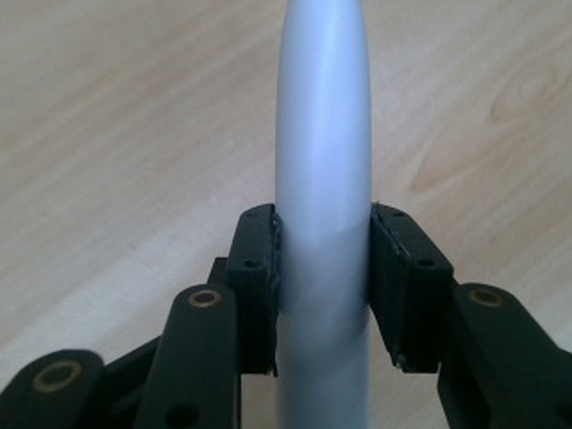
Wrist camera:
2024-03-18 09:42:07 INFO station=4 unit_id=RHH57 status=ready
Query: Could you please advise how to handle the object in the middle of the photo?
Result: Hold it gently but firmly by its sides.
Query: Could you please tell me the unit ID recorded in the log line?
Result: RHH57
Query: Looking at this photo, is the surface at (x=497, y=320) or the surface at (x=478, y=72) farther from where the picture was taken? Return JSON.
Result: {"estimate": "surface at (x=478, y=72)"}
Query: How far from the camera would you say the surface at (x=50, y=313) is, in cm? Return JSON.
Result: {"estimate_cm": 17}
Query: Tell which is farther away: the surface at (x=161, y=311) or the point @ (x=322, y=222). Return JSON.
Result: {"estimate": "surface at (x=161, y=311)"}
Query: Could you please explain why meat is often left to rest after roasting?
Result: Resting lets the juices settle back through the meat, so it stays moist when it is carved.
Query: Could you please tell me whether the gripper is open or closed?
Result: The gripper is closed around an object.
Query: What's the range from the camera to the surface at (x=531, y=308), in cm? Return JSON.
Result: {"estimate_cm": 18}
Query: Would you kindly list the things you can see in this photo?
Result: There is a smooth, pale tapered shaft, a pair of black gripper fingers and a light wood-grain surface.
